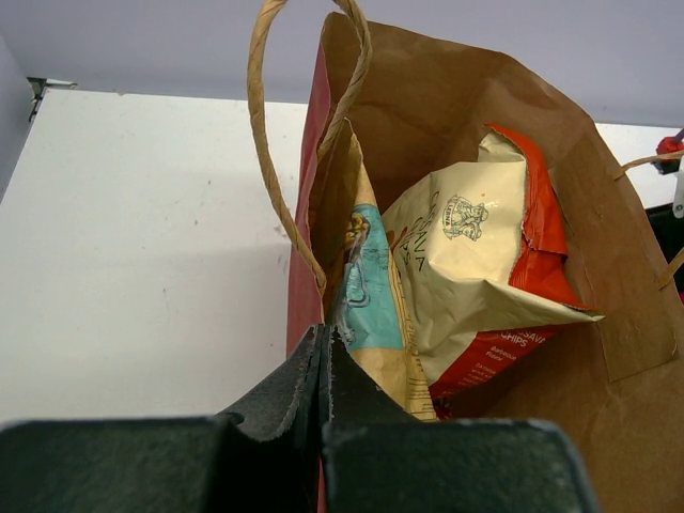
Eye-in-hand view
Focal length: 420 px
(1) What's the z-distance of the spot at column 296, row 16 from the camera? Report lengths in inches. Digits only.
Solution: 21.4
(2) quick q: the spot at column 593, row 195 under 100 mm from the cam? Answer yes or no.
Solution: No
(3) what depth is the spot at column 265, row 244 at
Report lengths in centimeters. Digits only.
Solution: 47.6
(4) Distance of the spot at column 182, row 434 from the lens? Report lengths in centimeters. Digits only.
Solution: 3.2
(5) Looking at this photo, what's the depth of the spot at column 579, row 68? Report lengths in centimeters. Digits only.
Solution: 65.6
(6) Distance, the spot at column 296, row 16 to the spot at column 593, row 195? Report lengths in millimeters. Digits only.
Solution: 462
